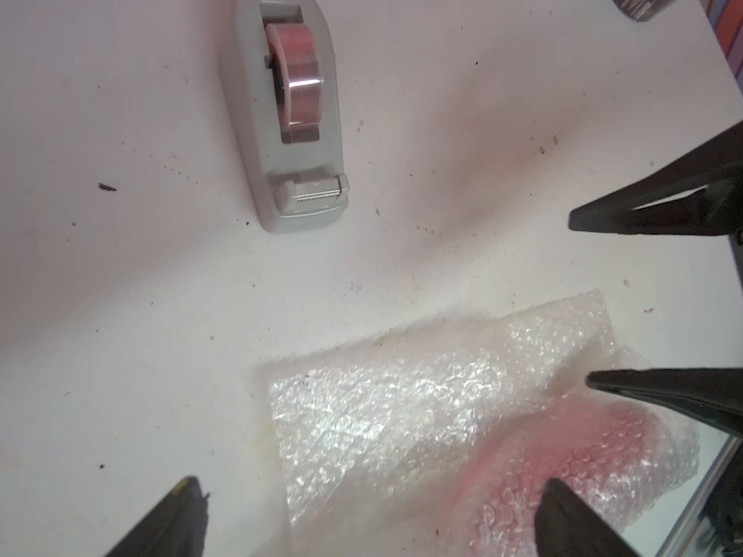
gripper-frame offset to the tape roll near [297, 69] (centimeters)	3.3 to the left, then 8.3 up, then 15.6 forward
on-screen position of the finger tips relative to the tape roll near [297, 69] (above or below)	below
